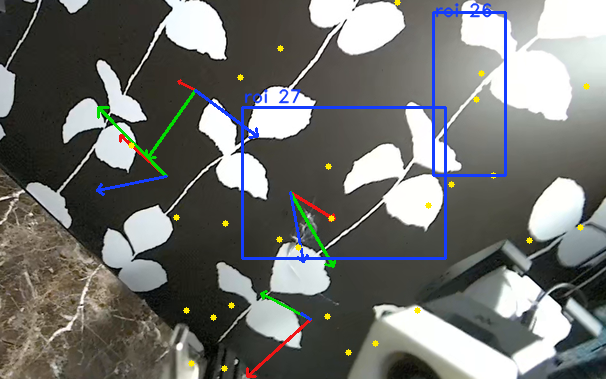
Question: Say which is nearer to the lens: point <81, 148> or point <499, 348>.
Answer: Point <499, 348>.

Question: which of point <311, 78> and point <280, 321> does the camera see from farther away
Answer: Point <280, 321>.

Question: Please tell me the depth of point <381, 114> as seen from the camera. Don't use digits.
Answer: Twenty-eight inches.

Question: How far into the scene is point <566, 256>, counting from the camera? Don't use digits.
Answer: Thirty inches.

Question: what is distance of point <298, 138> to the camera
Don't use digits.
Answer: Twenty-eight inches.

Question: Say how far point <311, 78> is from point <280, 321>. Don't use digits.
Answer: Fifteen inches.

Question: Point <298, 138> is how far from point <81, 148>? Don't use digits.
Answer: Fifteen inches.

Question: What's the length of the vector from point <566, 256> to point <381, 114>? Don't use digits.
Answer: Thirteen inches.

